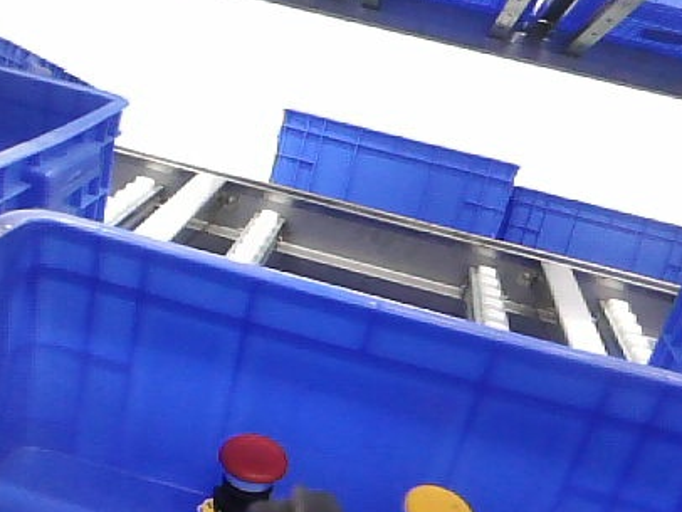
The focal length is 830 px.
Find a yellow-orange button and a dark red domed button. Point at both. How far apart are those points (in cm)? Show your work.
Yellow-orange button: at (437, 511), depth ≈ 43.8 cm
Dark red domed button: at (251, 457), depth ≈ 45.3 cm
Difference across the image ≈ 10.2 cm
Depth difference = 45.3 - 43.8 = 1.5 cm
Straight-line distance = √(difference across the image² + depth difference²) = √(10.2² + 1.5²) = 10.3 cm
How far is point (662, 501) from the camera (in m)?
0.474
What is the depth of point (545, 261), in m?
1.138
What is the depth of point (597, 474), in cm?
47.5
